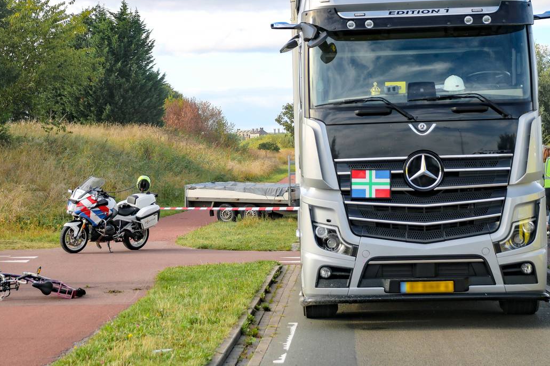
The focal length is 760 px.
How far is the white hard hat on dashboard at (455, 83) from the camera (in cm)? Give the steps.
Edges: (442, 86), (465, 86)
Actual span: about 22.1 cm
Span in the image = 465 - 442 = 23 px
Depth = focal length * actual span / span in the image = 760 * 22.1 / 23 = 730.3 cm
